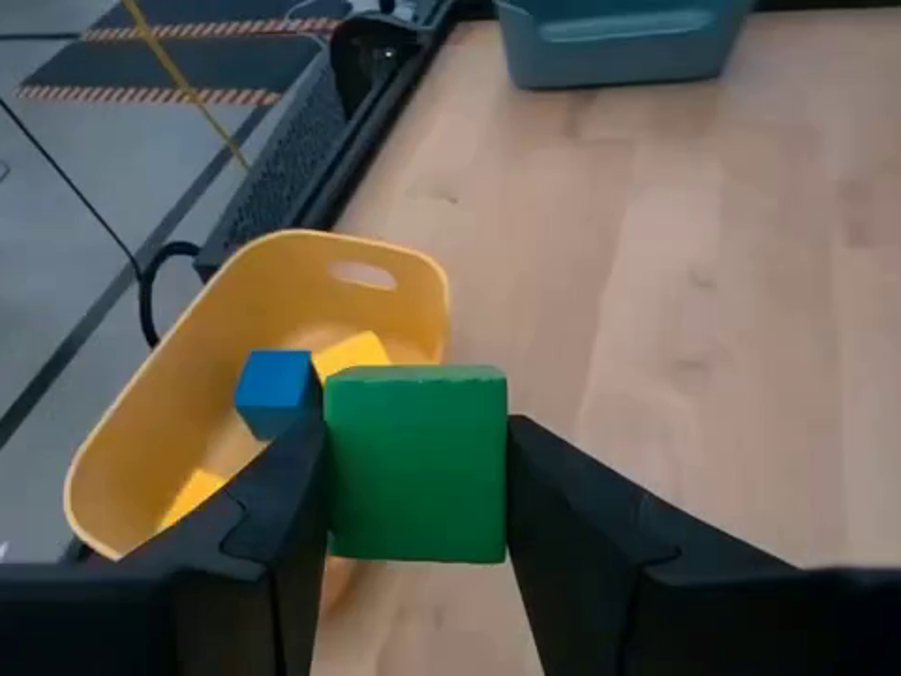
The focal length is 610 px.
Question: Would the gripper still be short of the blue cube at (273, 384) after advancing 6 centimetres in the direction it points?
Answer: yep

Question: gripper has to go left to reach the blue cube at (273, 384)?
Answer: yep

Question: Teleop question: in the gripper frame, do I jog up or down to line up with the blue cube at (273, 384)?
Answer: down

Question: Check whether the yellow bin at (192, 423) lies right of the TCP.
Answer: nope

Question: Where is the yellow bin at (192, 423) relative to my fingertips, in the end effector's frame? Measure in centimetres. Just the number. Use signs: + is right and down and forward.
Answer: [-8.4, 6.6, 13.8]

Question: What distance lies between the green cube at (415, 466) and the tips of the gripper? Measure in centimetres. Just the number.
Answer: 1.6

